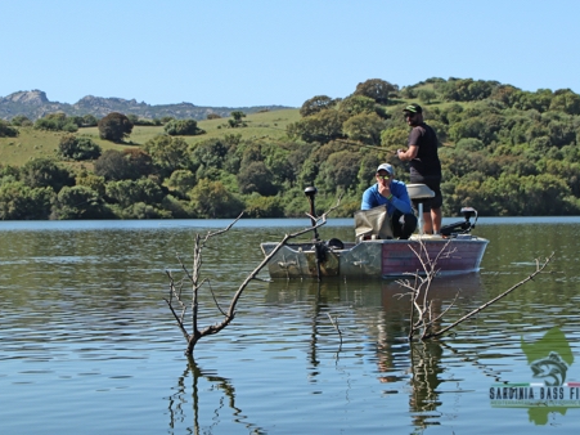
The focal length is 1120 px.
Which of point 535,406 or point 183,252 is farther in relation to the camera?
point 183,252

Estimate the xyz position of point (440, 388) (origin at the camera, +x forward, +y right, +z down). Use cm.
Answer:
(1249, 166, 188)

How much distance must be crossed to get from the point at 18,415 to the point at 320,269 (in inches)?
613

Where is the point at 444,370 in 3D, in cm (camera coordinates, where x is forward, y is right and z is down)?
(1355, 185, 183)

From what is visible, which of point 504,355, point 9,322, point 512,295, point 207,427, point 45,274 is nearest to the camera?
point 207,427

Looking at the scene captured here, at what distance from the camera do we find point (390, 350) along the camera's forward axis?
15.0 metres

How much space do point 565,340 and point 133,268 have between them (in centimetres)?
1912

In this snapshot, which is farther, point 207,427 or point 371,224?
point 371,224

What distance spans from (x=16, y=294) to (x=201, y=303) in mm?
4842

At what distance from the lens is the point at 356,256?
26.1m

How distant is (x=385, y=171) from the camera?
2520 cm

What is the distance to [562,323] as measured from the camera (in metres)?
18.0

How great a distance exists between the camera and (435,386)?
495 inches

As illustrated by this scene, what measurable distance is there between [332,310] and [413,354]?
219 inches

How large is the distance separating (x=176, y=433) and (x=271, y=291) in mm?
13652

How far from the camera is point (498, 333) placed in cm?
1659

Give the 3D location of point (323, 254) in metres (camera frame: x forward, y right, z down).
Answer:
(26.41, 0.78, 0.86)

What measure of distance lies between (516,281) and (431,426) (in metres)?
16.3

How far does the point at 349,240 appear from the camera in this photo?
157ft

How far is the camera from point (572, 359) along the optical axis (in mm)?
14243

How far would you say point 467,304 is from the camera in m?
20.7

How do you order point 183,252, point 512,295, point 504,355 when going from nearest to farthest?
point 504,355, point 512,295, point 183,252

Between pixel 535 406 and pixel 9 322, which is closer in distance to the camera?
pixel 535 406
